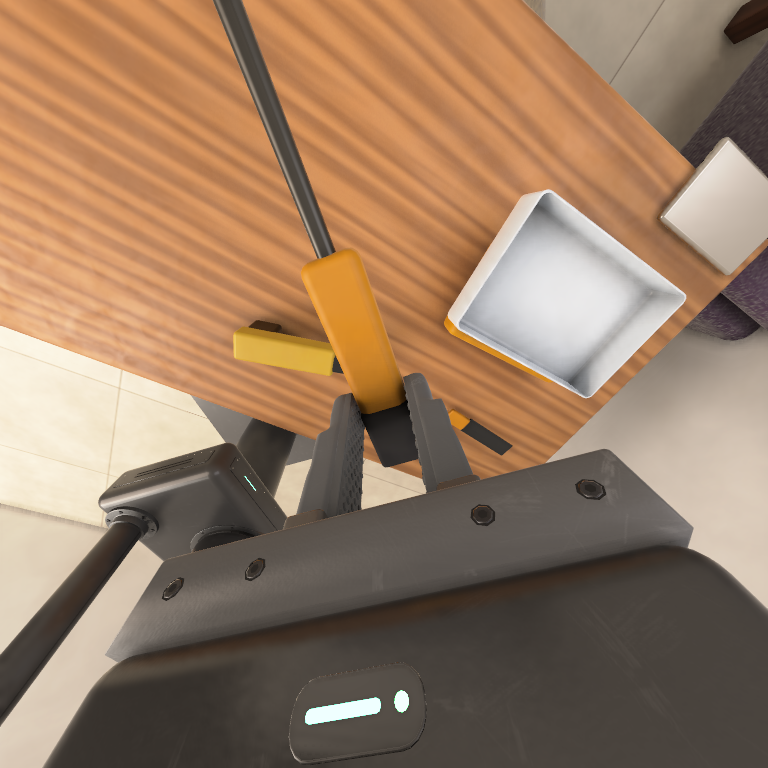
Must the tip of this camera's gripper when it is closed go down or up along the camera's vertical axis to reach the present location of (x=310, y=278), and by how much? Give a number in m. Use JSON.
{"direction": "up", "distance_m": 0.051}

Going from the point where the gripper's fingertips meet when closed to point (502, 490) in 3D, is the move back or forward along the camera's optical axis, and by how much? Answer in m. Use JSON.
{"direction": "back", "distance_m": 0.094}

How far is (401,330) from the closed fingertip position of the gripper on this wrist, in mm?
364

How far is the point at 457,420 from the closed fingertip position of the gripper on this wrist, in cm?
46.3

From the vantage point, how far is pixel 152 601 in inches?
2.54

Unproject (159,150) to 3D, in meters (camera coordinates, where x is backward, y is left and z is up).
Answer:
(-0.373, 0.290, 0.302)

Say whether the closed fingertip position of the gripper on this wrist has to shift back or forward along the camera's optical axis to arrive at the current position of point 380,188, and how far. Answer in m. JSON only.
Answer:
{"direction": "forward", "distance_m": 0.249}

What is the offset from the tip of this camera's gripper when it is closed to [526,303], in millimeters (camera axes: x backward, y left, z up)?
(-277, -213, 128)

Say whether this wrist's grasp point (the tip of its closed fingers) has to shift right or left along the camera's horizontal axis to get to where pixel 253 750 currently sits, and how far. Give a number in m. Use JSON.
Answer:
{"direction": "left", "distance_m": 0.017}

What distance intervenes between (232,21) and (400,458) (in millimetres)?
176

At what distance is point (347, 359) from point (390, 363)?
0.02 metres

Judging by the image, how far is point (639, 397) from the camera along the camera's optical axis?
1.02 m

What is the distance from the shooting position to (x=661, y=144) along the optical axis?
15.51 inches

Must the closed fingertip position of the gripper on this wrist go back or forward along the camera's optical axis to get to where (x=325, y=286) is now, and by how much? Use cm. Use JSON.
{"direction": "back", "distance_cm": 3.6}

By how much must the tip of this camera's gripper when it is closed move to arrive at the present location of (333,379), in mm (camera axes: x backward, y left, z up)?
(-387, 94, 17)

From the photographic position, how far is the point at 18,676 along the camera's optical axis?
1.167ft

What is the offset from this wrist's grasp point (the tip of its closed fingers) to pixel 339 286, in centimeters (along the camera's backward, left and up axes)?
(3.6, 1.8, 4.8)

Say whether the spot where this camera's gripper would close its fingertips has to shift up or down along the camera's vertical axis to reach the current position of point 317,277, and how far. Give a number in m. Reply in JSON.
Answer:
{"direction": "up", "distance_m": 0.051}

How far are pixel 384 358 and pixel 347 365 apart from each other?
18mm

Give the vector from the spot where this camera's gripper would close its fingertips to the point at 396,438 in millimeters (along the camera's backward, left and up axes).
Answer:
(-1, -7, -21)
